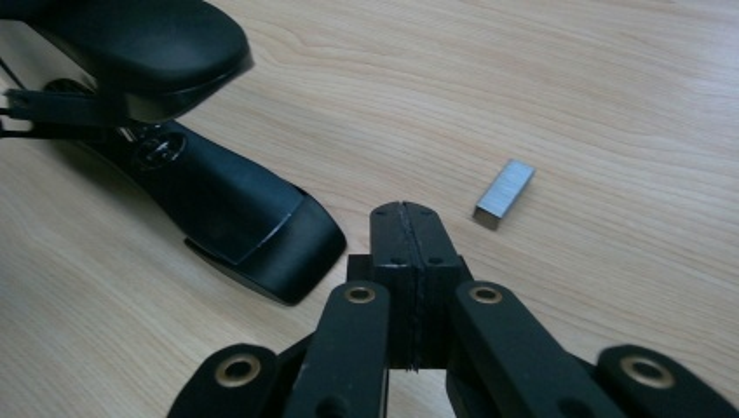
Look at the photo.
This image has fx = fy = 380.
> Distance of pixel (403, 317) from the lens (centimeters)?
Roughly 8 cm.
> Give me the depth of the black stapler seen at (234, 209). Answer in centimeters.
Roughly 17 cm.
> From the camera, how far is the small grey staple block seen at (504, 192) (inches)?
Roughly 7 in.
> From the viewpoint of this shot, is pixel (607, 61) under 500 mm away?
Yes.
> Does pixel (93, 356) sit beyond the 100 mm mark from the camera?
Yes.
